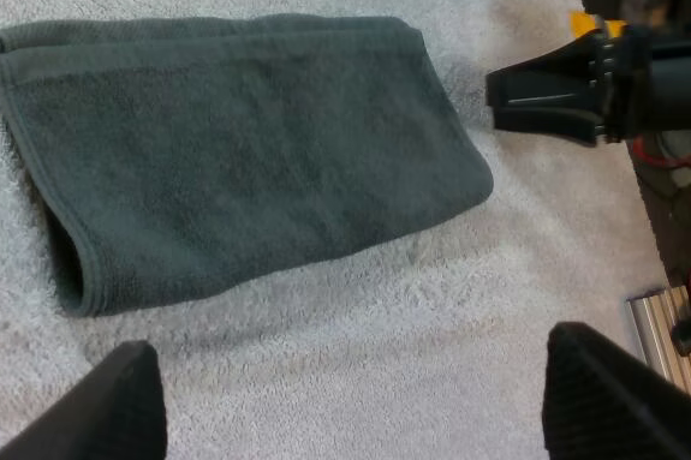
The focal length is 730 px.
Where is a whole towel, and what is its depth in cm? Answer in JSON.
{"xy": [236, 149], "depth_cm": 37.7}
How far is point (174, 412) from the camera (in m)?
0.314
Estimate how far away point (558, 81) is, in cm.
45.7
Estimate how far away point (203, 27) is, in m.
0.388
